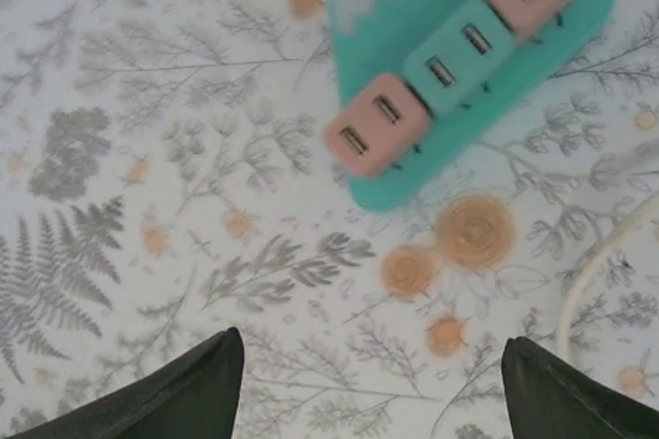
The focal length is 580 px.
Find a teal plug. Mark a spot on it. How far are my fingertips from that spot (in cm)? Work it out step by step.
Where the fingertips would meet: pixel (371, 347), depth ~ 14.9 cm
Teal plug: pixel (455, 62), depth ~ 22.2 cm
Ahead = object depth - fingertip depth = 22.2 - 14.9 = 7.3 cm
Right of the fingertips ~ 3.1 cm
Down from the fingertips ~ -10.0 cm
Straight-line distance = sqrt(ahead**2 + right**2 + down**2) = sqrt(7.3**2 + 3.1**2 + (-10.0)**2) = 12.8 cm
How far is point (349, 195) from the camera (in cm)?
31.9
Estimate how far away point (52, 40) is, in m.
0.374
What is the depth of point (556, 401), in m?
0.105
